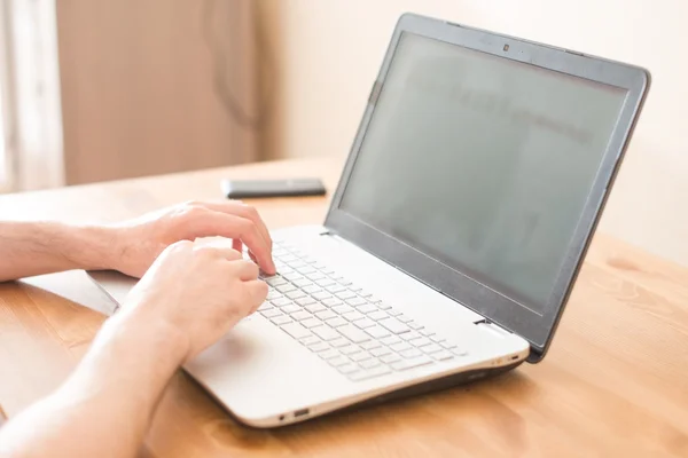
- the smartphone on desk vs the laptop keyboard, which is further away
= smartphone on desk
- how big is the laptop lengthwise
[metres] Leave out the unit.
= 0.43
